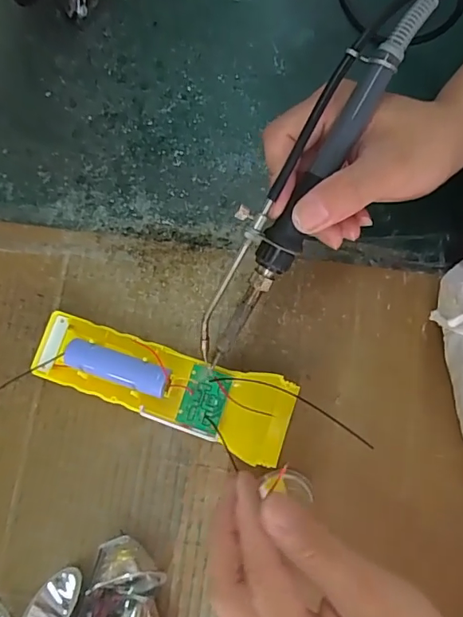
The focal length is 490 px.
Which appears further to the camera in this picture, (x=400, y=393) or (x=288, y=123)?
(x=400, y=393)

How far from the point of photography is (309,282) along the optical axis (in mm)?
322

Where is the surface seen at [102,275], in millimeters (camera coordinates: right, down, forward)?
(-86, -24, 325)

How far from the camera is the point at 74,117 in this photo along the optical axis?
0.342 metres

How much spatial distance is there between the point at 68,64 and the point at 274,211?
0.691 feet

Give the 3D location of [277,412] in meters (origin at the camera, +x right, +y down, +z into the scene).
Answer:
(0.027, 0.059, 0.291)

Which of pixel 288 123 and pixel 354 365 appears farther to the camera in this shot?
pixel 354 365

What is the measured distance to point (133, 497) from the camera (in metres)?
0.308

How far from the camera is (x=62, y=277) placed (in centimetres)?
32.5

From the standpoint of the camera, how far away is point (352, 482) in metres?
0.303

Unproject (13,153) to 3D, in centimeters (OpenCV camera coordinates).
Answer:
(-15.3, -11.1, 33.8)

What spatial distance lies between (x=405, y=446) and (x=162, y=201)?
22.3 centimetres

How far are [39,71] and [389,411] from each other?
0.334m

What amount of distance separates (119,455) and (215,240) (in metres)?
0.152

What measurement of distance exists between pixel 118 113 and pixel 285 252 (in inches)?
7.16

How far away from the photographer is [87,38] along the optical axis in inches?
13.48

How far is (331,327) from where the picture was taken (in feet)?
1.037

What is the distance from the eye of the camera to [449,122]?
0.249 metres

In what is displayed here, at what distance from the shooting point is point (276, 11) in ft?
1.141

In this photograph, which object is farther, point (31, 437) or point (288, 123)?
point (31, 437)

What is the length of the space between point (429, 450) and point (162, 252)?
8.19 inches
